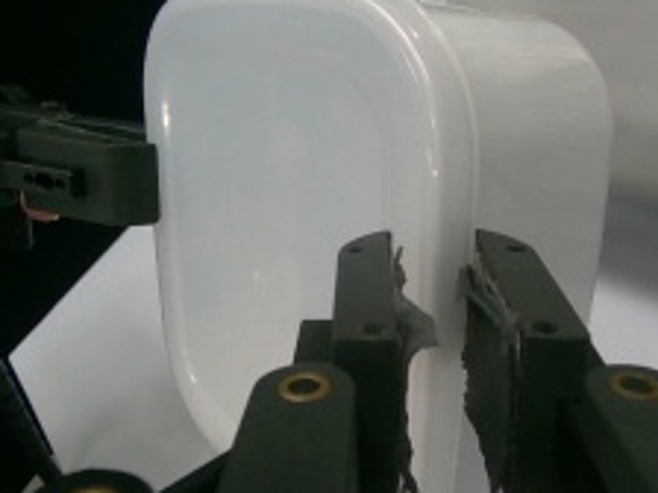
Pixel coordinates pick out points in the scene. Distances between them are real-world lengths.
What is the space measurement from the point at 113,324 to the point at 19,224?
0.25m

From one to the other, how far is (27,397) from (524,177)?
0.46 m

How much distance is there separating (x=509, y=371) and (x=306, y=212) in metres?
0.08

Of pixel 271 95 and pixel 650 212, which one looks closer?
pixel 271 95

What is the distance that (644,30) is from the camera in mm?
318

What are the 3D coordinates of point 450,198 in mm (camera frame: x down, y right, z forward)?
(-7, 19, 97)

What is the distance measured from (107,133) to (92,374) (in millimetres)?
296

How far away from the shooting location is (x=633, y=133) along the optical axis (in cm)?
28.4

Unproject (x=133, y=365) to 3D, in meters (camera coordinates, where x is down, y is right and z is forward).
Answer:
(0.078, -0.126, 0.426)

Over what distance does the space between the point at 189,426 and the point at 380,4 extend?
0.31 meters

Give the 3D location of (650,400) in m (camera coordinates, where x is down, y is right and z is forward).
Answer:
(0.016, 0.033, 0.064)

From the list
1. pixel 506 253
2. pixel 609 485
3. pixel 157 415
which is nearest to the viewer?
pixel 609 485

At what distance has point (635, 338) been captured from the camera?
24.3 centimetres

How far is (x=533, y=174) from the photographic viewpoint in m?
0.13

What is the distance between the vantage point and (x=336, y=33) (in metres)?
0.12

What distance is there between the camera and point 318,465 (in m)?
0.06

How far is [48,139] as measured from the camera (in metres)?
0.18

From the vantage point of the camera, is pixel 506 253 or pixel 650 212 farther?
pixel 650 212

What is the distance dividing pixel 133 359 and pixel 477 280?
0.38 metres

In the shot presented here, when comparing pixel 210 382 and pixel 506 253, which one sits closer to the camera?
pixel 506 253

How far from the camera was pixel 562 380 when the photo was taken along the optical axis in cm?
7.1

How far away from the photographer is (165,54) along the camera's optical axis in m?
0.18

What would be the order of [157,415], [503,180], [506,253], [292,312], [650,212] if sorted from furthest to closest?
1. [157,415]
2. [650,212]
3. [292,312]
4. [503,180]
5. [506,253]
